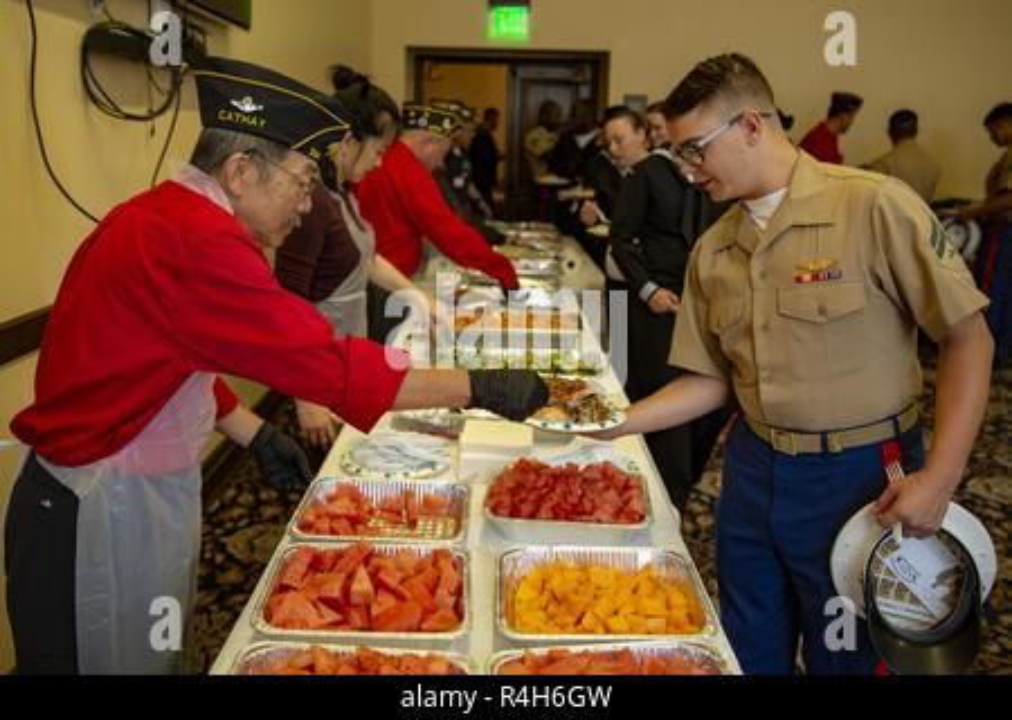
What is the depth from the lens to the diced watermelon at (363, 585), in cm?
132.8
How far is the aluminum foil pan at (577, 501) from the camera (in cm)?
155.9
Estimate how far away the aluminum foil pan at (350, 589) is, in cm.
123.9
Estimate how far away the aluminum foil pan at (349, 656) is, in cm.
118.6
